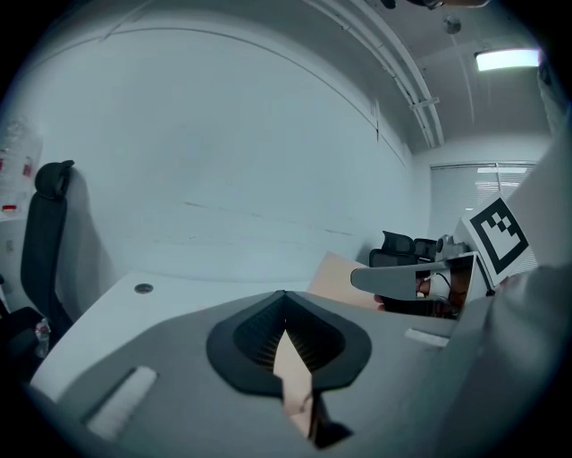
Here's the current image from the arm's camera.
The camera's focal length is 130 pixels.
Point (259, 253) has a depth from the camera of 23 in.
The estimated depth of point (261, 209) from the camera is 23 in.
The image puts point (380, 222) at a depth of 42 in.
The distance from the camera to point (358, 156) comes out to 35 in.
In this image, the depth of point (203, 220) is roughly 19 in.
